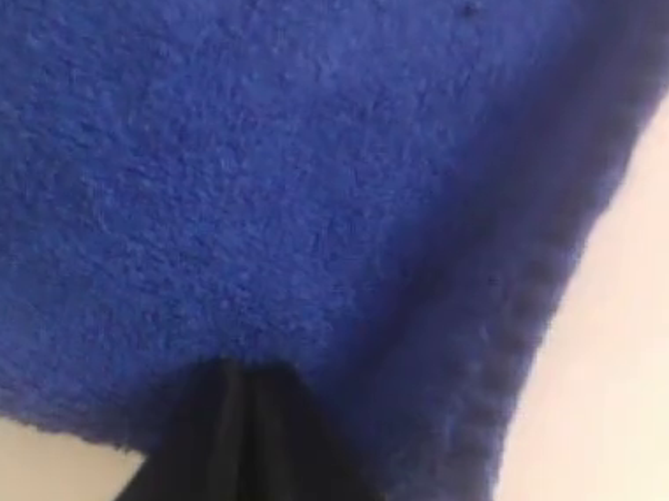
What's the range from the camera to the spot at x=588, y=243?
13.0 centimeters

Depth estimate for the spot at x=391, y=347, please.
12.2 centimeters

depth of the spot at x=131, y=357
11.2 centimeters

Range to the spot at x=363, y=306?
11.9 centimeters

